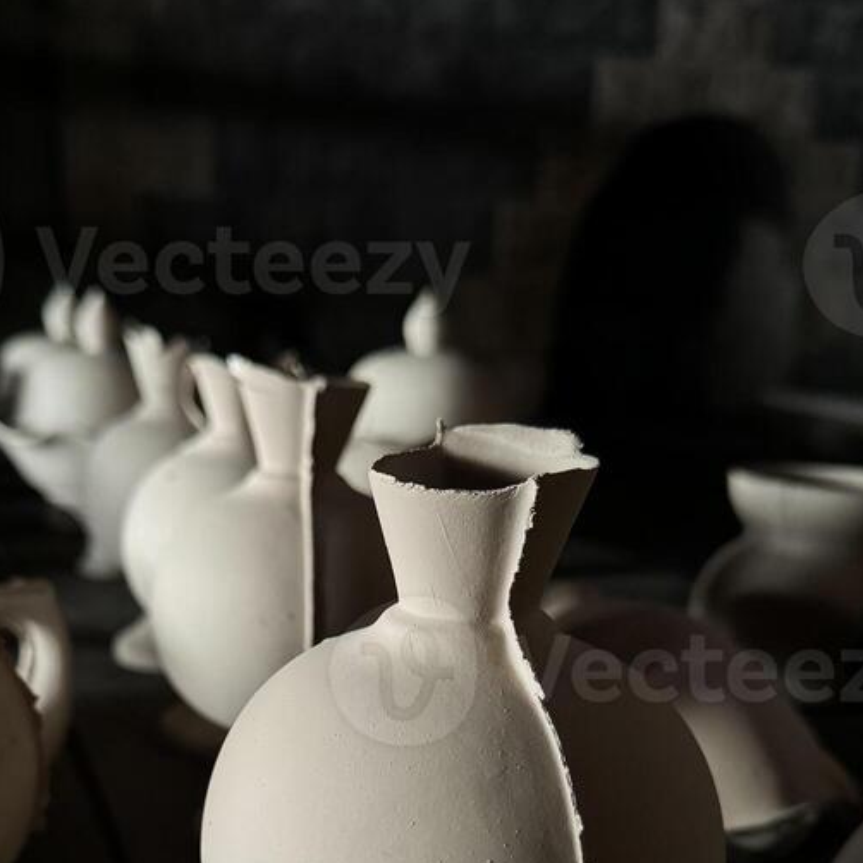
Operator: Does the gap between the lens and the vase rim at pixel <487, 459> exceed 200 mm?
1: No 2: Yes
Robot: 2
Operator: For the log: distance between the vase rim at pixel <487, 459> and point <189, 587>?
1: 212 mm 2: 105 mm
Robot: 1
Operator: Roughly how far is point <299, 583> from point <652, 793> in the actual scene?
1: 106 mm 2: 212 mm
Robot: 2
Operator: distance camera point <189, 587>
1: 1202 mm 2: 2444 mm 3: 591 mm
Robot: 3
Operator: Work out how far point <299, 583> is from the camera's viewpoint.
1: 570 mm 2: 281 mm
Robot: 1
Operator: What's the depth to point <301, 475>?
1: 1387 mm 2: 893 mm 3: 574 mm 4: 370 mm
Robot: 3
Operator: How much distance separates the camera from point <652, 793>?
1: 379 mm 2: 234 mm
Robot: 1
